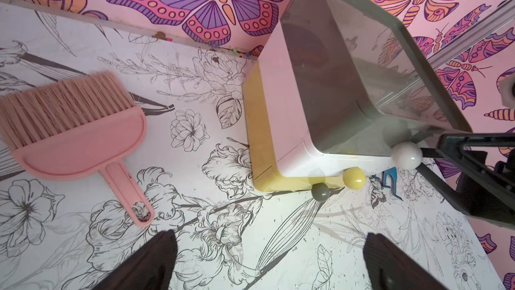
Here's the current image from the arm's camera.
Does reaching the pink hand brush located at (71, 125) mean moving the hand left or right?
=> Confirmed: left.
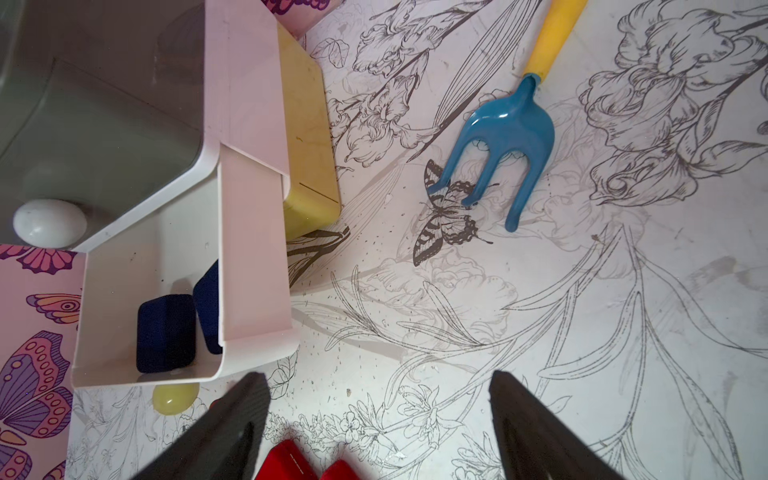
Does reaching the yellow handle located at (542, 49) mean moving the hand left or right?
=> Confirmed: right.
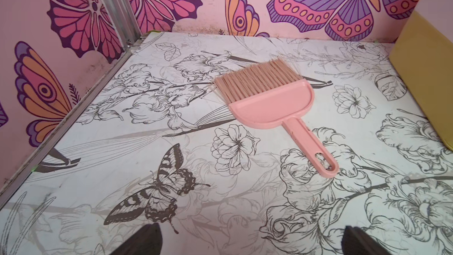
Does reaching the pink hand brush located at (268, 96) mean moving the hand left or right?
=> Confirmed: right.
